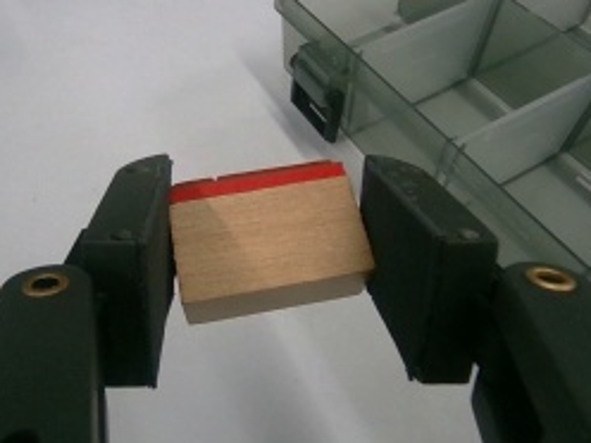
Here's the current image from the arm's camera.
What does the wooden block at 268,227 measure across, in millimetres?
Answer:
35 mm
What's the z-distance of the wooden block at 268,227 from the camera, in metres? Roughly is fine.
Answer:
0.10 m
